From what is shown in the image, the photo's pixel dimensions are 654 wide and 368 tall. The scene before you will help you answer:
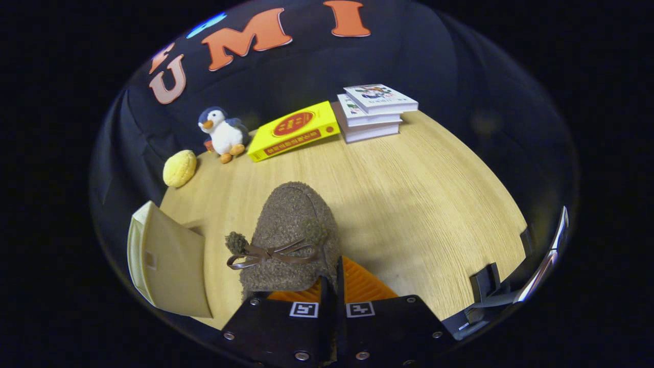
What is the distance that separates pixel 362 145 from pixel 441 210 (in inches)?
10.05

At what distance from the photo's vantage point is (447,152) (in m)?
0.339

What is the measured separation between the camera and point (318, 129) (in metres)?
0.381

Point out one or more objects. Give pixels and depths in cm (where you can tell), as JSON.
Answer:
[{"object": "metal rail", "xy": [552, 250]}, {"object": "brown fuzzy shoe", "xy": [294, 230], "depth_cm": 13.0}, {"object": "yellow book", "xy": [295, 130], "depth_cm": 39.8}, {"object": "yellow round plush", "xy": [180, 167]}, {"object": "penguin plush", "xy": [223, 133], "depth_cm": 42.4}, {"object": "wooden table", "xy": [419, 204], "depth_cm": 26.9}]

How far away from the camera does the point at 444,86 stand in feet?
1.623

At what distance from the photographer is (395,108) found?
35.5 cm

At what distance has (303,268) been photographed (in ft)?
0.339

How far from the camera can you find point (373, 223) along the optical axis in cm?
26.5

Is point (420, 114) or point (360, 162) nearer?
point (360, 162)

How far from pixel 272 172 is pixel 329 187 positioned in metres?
0.164

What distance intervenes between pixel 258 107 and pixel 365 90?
1.440ft

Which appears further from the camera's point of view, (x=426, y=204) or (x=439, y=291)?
(x=426, y=204)

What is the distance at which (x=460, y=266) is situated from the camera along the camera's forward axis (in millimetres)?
178

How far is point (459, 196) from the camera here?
25.9cm

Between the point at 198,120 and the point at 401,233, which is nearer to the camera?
the point at 401,233

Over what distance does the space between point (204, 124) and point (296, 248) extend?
53.5cm

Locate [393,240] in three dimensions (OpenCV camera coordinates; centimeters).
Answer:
(9.5, 9.0, 23.8)

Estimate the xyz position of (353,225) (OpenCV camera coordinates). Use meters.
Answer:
(0.035, 0.066, 0.270)
